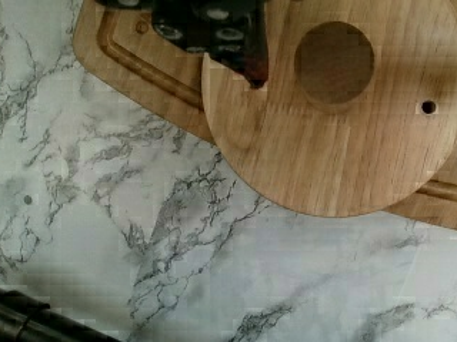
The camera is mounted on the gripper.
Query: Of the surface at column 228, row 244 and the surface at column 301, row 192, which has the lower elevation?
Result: The surface at column 228, row 244 is lower.
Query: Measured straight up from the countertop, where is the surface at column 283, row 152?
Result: Its height is 0.045 metres.
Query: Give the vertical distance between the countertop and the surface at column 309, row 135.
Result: It's 0.046 metres up.
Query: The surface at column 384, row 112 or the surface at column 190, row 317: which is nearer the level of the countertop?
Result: It's the surface at column 190, row 317.
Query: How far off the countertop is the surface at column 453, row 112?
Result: Its height is 0.047 metres.
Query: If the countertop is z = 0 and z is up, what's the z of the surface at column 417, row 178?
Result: Its height is 0.044 metres.
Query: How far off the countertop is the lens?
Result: The camera is at 0.279 metres.
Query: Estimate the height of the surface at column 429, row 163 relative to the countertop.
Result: It's 0.045 metres up.
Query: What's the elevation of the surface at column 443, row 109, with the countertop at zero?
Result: Its height is 0.047 metres.
